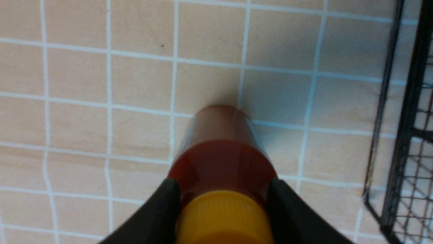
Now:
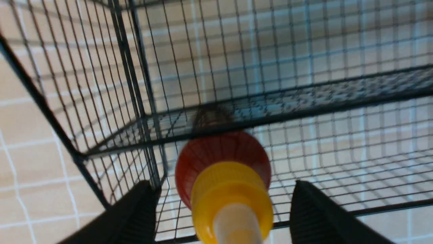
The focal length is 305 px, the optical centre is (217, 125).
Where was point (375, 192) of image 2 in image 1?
out of view
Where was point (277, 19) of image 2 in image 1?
out of view
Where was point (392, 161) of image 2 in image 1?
out of view
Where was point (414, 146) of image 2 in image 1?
out of view
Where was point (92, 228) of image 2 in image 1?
on the gripper
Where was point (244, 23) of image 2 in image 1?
out of view
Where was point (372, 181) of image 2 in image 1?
out of view
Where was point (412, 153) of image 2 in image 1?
out of view
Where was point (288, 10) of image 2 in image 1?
out of view
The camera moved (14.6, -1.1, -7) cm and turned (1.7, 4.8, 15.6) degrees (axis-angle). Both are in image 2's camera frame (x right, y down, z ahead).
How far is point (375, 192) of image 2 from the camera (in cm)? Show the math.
In image 1: out of view, so can't triangulate
Depth ~ 31.4 cm
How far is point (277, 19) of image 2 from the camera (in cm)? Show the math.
In image 1: out of view, so can't triangulate
Depth ~ 27.1 cm
